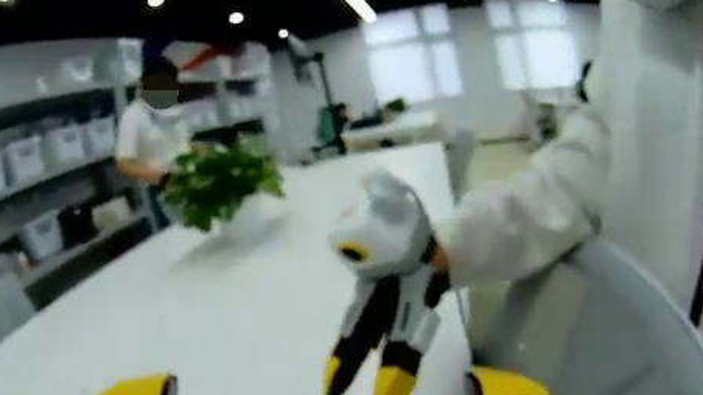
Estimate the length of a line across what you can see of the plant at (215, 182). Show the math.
Physical span ≈ 31.3 cm
Edges: (169, 203), (269, 159)
Span in pixels = √((269 - 169)² + (203 - 159)²) = 109 px
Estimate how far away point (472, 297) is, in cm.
46.5
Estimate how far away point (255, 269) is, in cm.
76.6
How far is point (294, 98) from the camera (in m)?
5.333
